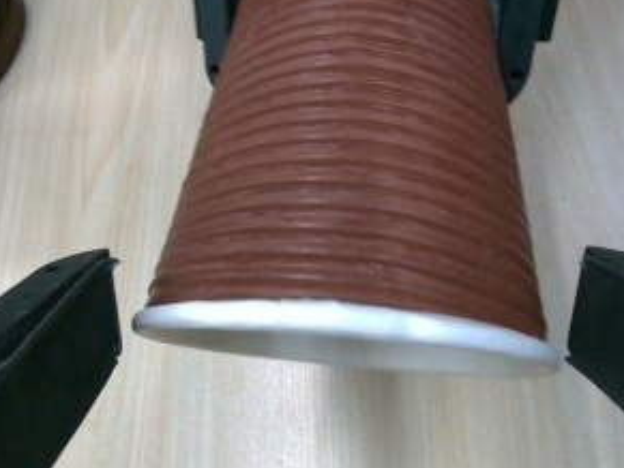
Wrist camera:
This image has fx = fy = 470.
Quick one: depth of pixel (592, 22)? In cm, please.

18.7

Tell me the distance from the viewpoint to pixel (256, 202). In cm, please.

7.4

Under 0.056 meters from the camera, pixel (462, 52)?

No

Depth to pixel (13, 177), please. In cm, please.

23.6

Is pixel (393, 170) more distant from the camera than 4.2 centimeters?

Yes

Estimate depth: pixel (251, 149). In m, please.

0.071

